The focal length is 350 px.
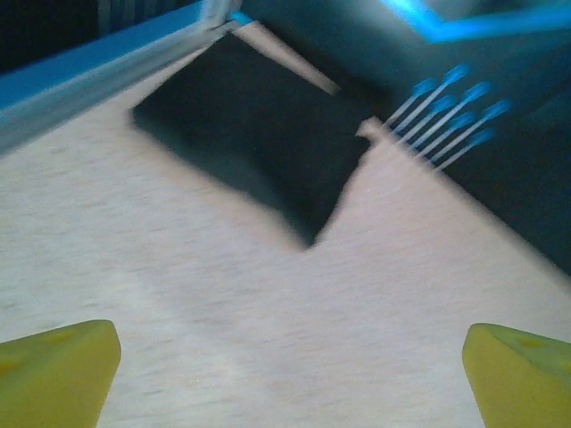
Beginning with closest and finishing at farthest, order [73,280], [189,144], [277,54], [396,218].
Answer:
[73,280], [189,144], [396,218], [277,54]

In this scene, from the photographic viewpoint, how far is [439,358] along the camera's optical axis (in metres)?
0.38

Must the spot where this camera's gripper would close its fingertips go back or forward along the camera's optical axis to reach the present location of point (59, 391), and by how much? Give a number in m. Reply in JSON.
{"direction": "back", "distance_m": 0.022}

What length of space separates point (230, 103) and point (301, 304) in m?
0.22

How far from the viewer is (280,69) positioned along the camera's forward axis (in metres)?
0.44

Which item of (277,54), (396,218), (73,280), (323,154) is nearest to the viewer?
(73,280)

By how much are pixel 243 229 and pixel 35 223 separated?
0.573 ft

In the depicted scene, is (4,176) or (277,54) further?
(277,54)

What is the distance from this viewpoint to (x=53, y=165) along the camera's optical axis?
30.0 cm

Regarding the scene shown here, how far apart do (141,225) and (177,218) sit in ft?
0.11

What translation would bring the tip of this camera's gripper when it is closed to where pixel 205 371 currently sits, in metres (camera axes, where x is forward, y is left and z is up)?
(0.181, 0.065, -0.091)

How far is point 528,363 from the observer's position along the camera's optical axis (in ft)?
0.23

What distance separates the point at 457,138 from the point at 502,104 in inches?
2.87

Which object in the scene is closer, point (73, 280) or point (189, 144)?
point (73, 280)

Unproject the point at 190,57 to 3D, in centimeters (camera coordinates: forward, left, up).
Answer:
(44.7, 12.3, 20.2)

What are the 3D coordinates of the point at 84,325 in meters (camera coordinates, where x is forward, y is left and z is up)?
(0.084, 0.049, -0.028)

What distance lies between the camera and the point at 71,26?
36.4 centimetres

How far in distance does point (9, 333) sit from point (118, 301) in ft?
0.23

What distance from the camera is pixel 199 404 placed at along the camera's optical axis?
26.1 cm

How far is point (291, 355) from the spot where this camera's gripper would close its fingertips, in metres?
0.23

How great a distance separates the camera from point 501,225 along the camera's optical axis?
0.56 m

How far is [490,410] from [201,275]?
10.20 inches

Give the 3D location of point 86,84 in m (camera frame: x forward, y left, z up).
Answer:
(0.359, 0.208, 0.135)

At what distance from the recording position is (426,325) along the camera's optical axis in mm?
392

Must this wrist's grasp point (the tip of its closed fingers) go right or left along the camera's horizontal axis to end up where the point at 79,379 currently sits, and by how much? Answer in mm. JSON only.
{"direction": "left", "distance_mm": 48}

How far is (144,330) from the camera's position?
269mm
